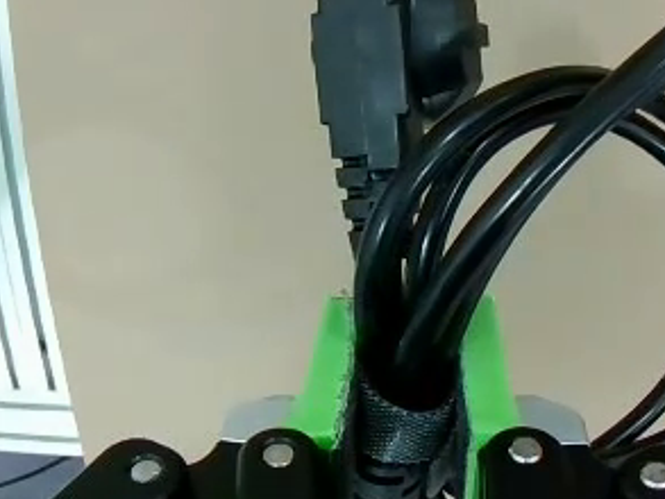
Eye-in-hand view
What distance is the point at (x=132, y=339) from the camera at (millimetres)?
Roughly 403 mm.
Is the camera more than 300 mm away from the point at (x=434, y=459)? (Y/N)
N
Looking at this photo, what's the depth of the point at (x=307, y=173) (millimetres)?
It's about 366 mm away.
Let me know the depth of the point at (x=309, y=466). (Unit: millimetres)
About 104 mm from the camera.
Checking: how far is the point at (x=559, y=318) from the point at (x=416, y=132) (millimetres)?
It's about 269 mm.
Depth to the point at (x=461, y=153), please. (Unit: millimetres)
Depth: 132 mm.
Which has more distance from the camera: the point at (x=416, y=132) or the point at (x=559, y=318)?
The point at (x=559, y=318) is more distant.
